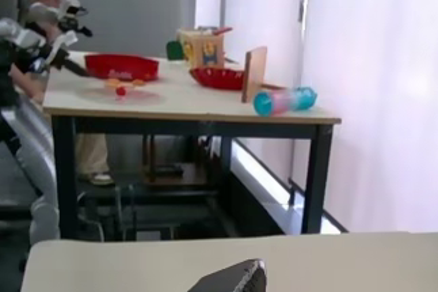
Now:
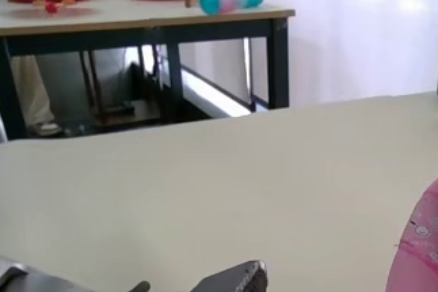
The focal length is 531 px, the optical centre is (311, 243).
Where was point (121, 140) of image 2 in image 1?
[153, 248]
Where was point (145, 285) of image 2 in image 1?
out of view
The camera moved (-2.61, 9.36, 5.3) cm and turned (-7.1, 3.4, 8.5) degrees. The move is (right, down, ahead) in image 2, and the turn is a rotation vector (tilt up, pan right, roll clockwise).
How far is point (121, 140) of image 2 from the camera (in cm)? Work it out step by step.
In image 1: (153, 248)
Lens distortion: small
With the camera's turn undone = (153, 248) rotated by (7.1, -3.4, -8.5) degrees = (115, 208)
Shift in y = 208 - 140 = 68 px
Pixels from centre = 208 - 243 = -35 px
Depth = (focal length × move down - pixels from centre × move ahead) / shift = (531 × 9.36 - (-35) × 5.3) / 68 = (4970.16 - (-185.5)) / 68 = 5155.66 / 68 = 75.8 cm
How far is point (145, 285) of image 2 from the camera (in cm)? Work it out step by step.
In image 1: out of view, so can't triangulate
Depth by eye ≈ 25.8 cm
